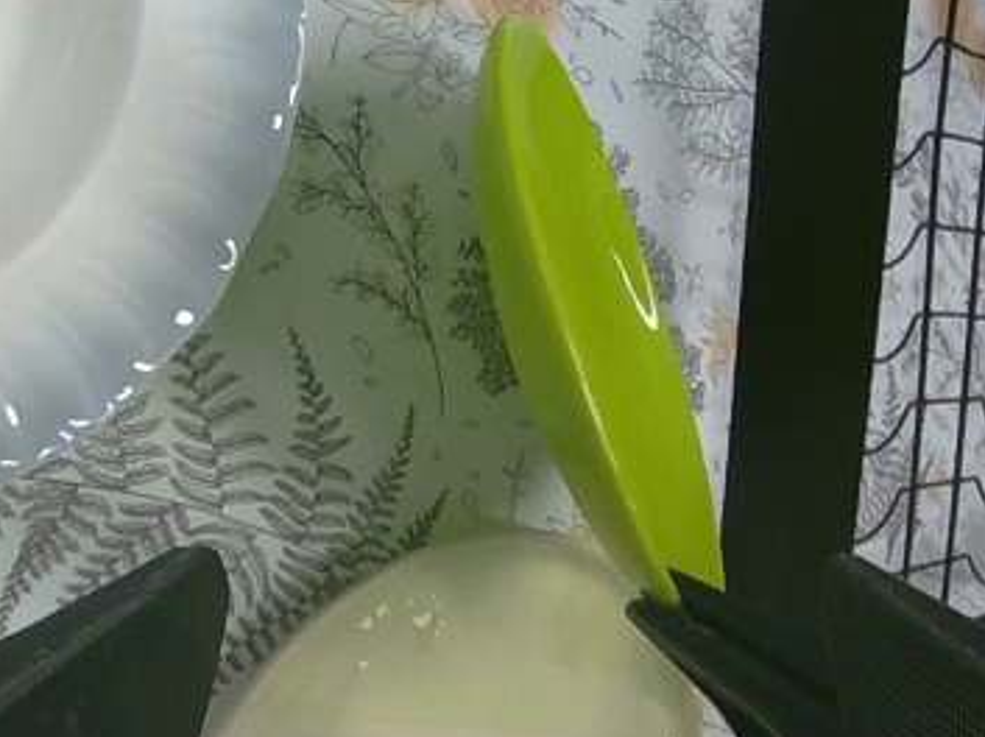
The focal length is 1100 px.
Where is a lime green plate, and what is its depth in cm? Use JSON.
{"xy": [587, 333], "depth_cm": 20.2}
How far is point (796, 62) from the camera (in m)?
0.33
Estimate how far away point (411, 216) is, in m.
0.29
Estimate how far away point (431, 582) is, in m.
0.31
